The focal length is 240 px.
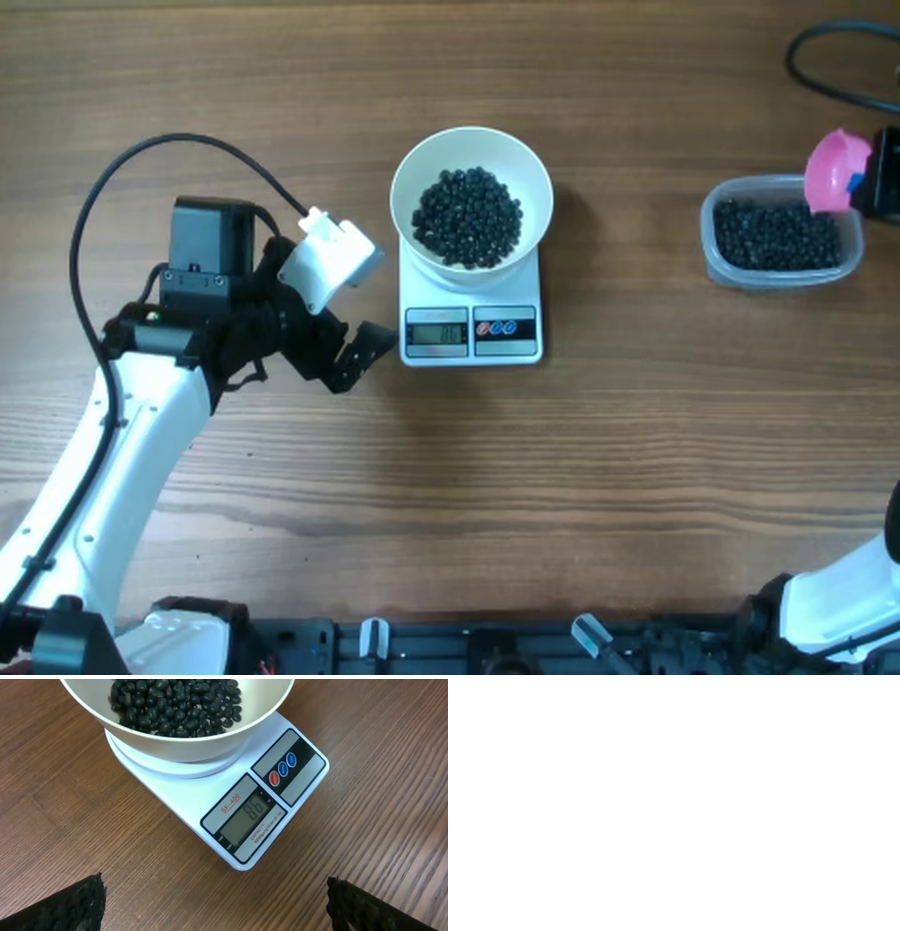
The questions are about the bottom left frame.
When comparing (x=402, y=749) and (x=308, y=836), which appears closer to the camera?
(x=308, y=836)

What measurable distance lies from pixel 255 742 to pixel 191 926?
0.182 metres

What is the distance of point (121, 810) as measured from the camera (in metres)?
0.227

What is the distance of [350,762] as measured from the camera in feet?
0.914

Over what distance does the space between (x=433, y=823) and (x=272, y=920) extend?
0.720 ft

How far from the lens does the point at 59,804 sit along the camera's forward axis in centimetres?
22.0

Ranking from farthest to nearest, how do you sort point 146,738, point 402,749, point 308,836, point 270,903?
point 402,749 → point 308,836 → point 270,903 → point 146,738

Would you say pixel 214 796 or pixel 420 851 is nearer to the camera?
pixel 214 796

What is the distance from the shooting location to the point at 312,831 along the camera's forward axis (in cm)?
24.8

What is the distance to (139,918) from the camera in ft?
0.667

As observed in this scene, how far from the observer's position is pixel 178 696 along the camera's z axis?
0.202 meters

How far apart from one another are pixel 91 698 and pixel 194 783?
0.335 ft

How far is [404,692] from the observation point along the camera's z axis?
0.323 metres

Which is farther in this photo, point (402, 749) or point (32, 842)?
point (402, 749)

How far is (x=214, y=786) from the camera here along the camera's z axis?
22.0cm

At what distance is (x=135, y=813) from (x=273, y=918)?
163 millimetres

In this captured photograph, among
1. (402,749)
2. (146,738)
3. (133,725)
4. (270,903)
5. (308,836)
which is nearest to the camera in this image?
(146,738)

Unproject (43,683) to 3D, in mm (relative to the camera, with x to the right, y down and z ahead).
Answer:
(-194, -130, 251)

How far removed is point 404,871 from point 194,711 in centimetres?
26.7

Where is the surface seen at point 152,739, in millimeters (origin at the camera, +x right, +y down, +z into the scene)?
(-42, -38, 138)

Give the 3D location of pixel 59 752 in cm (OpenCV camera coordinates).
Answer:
(-16.4, -5.2, 23.4)

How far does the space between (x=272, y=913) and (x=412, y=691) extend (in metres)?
0.348

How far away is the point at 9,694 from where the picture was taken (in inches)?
9.58
